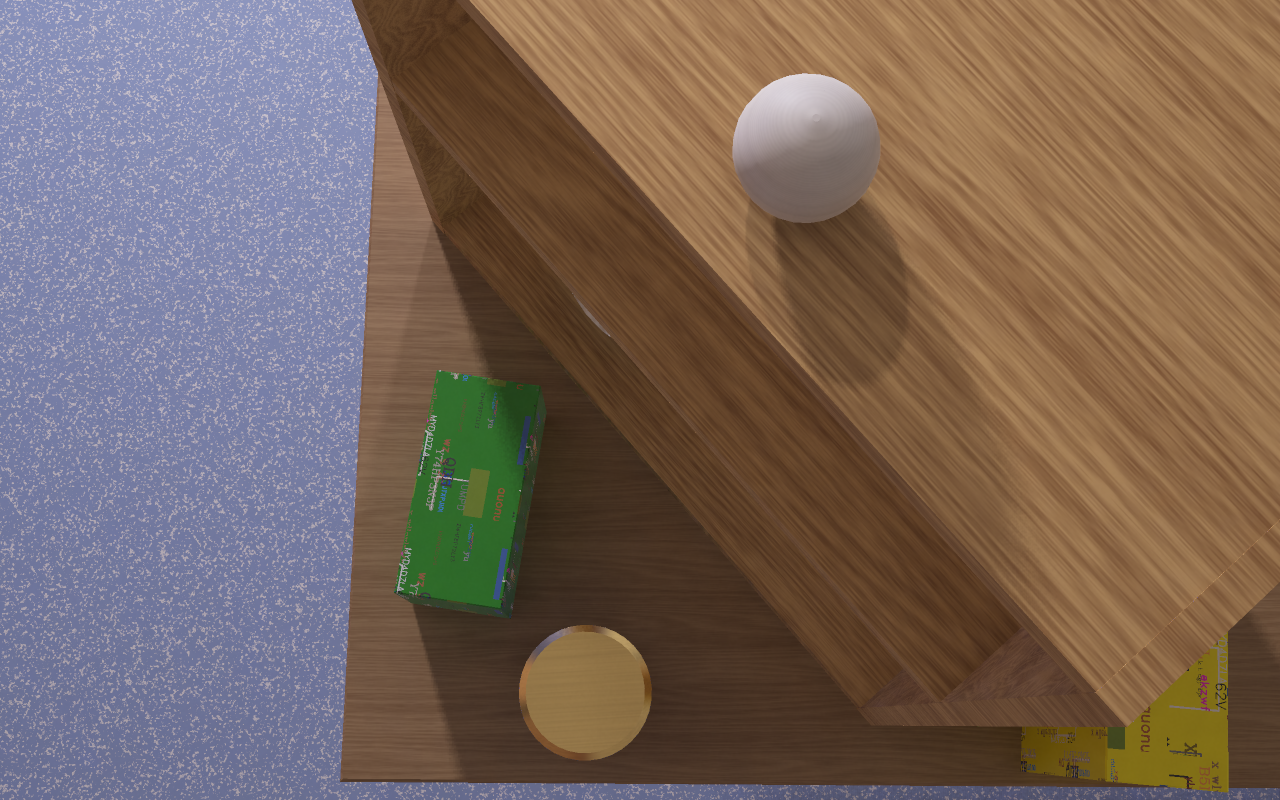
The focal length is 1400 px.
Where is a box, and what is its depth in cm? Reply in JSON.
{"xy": [472, 495], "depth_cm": 83.5}
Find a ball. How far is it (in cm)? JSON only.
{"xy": [806, 148], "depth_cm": 43.3}
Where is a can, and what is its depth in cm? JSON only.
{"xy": [585, 692], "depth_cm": 77.6}
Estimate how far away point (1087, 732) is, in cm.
75.8
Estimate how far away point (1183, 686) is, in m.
0.736
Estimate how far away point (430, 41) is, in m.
0.719
